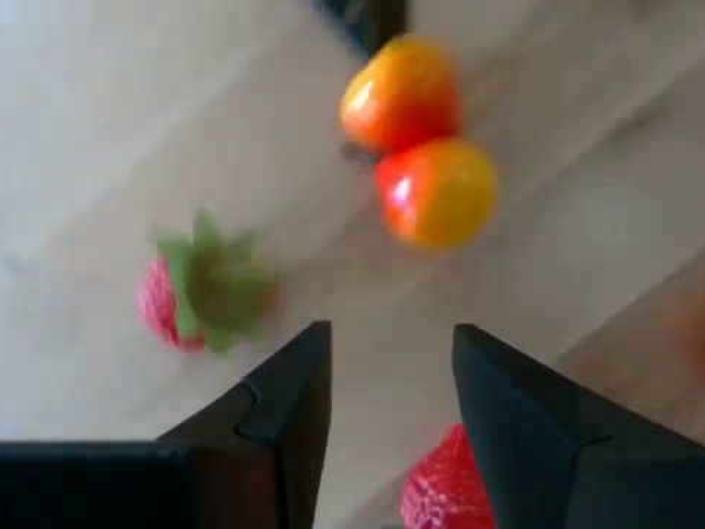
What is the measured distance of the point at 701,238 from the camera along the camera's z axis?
141 millimetres

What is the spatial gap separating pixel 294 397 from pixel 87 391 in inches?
4.87

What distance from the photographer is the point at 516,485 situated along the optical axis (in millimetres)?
73

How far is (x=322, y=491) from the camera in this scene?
0.150 meters

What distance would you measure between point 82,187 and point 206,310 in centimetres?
7.1

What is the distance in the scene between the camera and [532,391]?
72 mm

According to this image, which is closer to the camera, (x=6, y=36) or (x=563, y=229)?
(x=563, y=229)

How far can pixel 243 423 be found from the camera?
0.202 ft

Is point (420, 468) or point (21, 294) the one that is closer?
point (420, 468)

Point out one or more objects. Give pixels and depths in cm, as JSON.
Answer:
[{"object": "strawberry", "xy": [441, 485], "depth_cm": 12.7}]

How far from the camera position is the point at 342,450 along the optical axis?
14.9cm

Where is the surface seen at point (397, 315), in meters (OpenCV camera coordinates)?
(0.014, 0.016, 0.149)

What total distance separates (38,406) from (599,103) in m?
0.209

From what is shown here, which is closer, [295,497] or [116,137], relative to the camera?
[295,497]

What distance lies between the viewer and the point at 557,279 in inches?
5.70

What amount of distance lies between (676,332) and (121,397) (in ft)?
0.578

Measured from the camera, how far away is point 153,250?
15.8 centimetres

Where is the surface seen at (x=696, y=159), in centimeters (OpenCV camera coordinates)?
(10.3, -3.1, 14.2)
